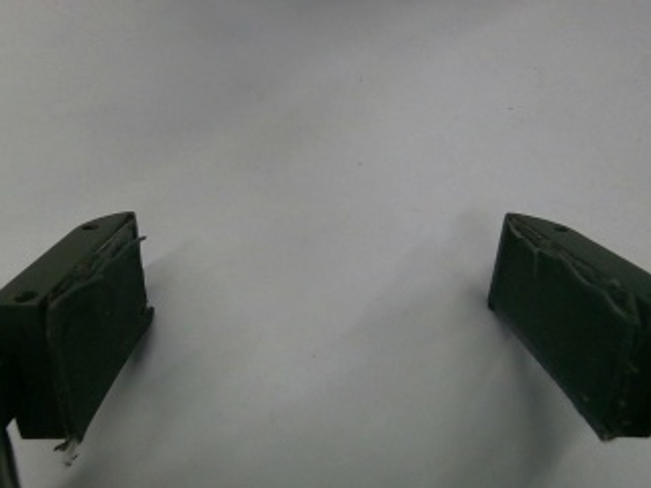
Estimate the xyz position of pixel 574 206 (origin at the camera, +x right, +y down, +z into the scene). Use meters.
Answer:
(0.065, -0.010, 0.120)

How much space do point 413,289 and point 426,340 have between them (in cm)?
1.2

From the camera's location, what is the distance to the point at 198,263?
10.4 centimetres

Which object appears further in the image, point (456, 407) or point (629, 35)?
point (629, 35)

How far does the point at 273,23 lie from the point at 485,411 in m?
0.13

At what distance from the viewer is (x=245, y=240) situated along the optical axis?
0.11 metres

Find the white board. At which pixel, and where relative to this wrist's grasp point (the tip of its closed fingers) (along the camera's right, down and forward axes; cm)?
(318, 123), offset (-0.3, -3.6, 1.4)

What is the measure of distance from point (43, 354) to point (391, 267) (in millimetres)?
75

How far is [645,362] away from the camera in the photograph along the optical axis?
0.214 ft

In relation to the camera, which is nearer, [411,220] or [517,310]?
[517,310]

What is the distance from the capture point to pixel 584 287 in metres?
0.07

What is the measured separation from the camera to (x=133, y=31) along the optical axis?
0.14m

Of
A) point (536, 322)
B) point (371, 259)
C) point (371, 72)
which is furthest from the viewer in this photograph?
point (371, 72)

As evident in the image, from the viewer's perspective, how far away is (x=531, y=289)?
0.08m

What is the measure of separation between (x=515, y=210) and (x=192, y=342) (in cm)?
8.7

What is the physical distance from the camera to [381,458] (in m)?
0.09

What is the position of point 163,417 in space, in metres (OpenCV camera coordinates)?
(-0.034, 0.036, 0.089)

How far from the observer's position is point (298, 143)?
0.400ft
